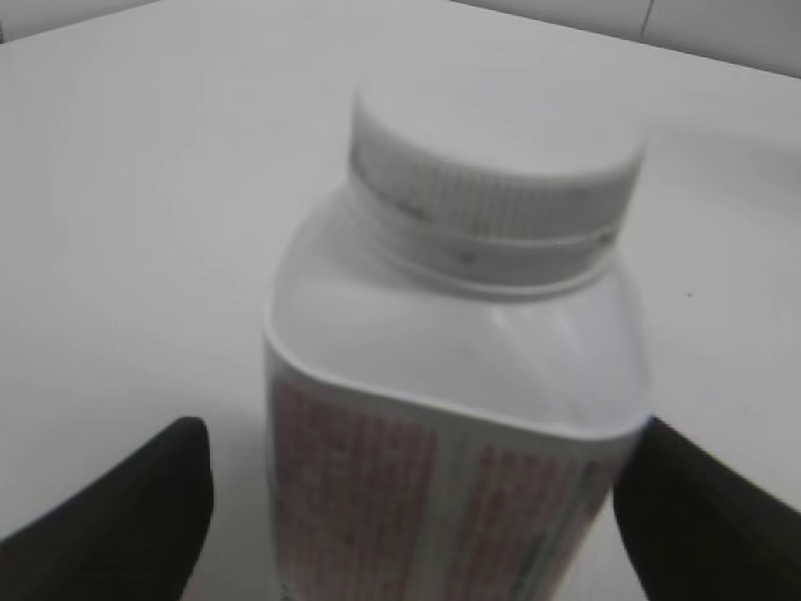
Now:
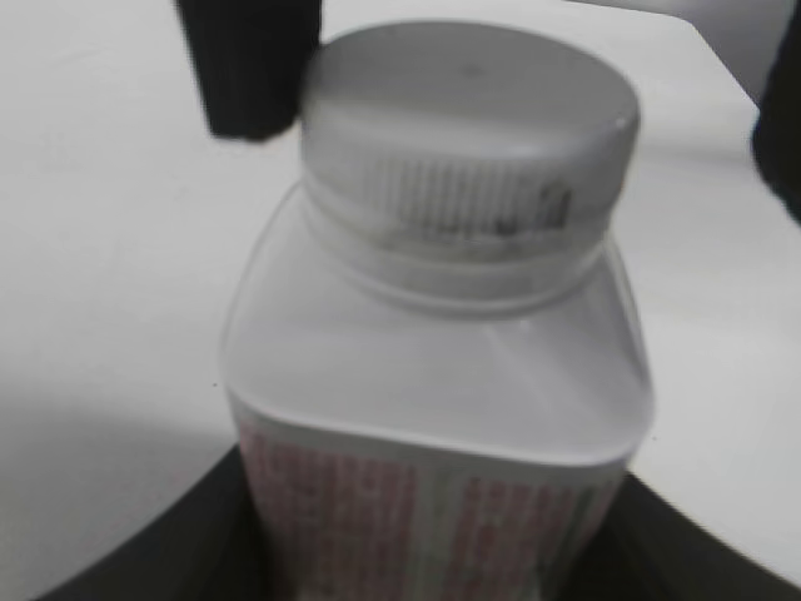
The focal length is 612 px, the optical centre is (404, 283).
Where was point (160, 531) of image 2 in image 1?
on the gripper
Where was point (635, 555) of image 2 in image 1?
on the gripper
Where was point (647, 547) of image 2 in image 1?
on the gripper
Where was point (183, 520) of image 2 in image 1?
on the gripper
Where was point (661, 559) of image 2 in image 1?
on the gripper
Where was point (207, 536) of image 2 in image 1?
on the gripper
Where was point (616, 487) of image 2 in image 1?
on the gripper
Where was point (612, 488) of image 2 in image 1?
on the gripper
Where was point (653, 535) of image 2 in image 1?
on the gripper
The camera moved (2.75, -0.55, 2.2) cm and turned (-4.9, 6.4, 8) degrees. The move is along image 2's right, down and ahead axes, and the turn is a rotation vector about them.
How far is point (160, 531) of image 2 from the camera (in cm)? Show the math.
Same point in image 1: it moves with the camera, so can't triangulate
Depth ≈ 8.0 cm
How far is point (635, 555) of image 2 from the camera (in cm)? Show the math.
Same point in image 1: it moves with the camera, so can't triangulate
Depth ≈ 7.4 cm
